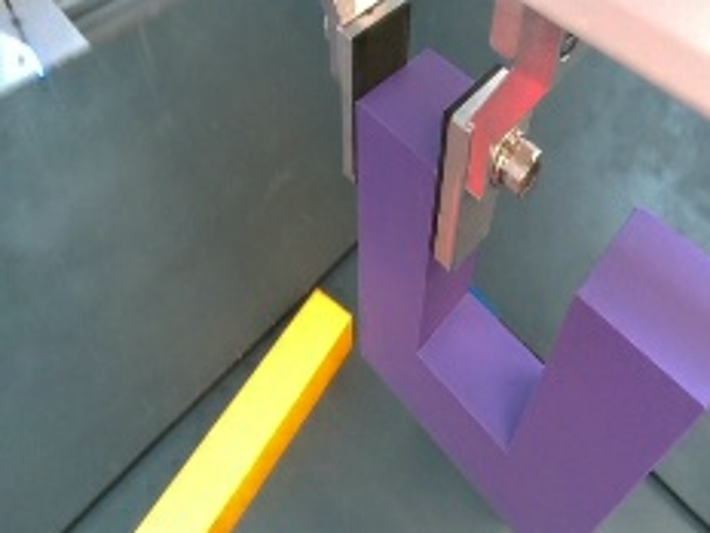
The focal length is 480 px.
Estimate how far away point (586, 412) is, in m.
0.131
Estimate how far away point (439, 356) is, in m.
0.189
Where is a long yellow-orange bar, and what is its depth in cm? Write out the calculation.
Position in the image: (185, 531)
Edges: (215, 428), (274, 467)
Apparent size = √((274 - 215)² + (467 - 428)²) = 71 px
Physical size ≈ 5.0 cm
Distance = focal length · physical size / apparent size = 480 · 5.0 / 71 = 33.8 cm
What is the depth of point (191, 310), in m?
0.383
